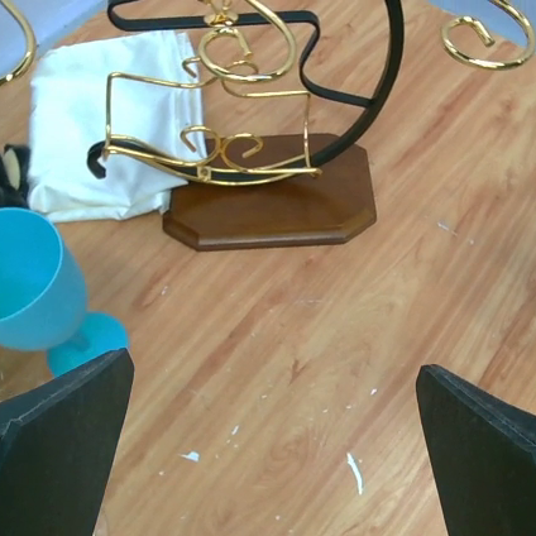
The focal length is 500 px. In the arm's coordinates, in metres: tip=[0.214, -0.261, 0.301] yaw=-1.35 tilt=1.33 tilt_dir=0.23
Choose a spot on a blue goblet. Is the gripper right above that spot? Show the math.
Blue goblet: pixel (4, 278)
Spot straight below the gripper: (285, 484)
Error right in the picture ≈ -0.203 m
Error up in the picture ≈ 0.121 m
Picture right, in the arm's axes = (cos(yaw), sin(yaw)) = (cos(-1.35), sin(-1.35)) = (0.219, -0.976)
Picture up, in the arm's axes = (-sin(yaw), cos(yaw)) = (0.976, 0.219)
Move = error right × picture right + error up × picture up = -0.203 × (0.219, -0.976) + 0.121 × (0.976, 0.219) = (0.074, 0.225) m
Goal = tip + move = (0.214, -0.261) + (0.074, 0.225) = (0.288, -0.036) m
Distance to move = √(0.074² + 0.225²) = 0.237 m
Lined up (within 0.02 m)? 0.237 ≥ 0.02, so no
